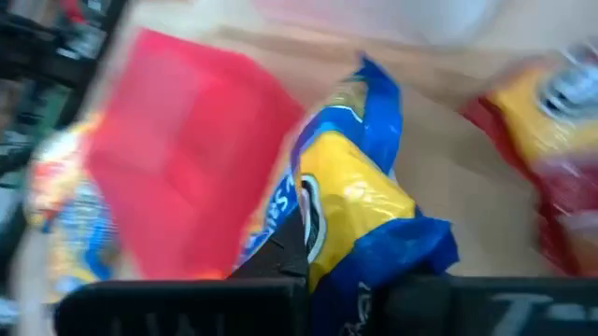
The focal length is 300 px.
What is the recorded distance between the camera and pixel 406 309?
0.151ft

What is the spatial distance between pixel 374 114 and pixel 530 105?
6.3 cm

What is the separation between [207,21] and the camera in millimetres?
371

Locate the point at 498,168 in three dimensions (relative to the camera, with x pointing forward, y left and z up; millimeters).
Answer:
(139, -92, 0)

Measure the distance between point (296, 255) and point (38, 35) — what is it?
584 millimetres

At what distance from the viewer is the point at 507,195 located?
13.4cm

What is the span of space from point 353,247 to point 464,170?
10.6 centimetres

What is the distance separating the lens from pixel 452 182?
15.0 cm

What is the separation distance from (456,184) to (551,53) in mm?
74

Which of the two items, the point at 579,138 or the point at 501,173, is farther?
the point at 501,173

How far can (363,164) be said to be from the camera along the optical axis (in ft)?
0.266

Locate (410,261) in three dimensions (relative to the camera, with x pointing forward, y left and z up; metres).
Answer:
(0.061, -0.023, -0.019)

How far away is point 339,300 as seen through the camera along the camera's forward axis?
7.0 centimetres

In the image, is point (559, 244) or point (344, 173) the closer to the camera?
point (344, 173)

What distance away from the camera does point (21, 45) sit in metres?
0.439

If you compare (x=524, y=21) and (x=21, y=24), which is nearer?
(x=524, y=21)

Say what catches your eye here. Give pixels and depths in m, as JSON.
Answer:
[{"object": "blue-and-yellow packet", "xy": [360, 202], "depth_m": 0.072}]

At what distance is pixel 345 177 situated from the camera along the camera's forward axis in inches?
3.02
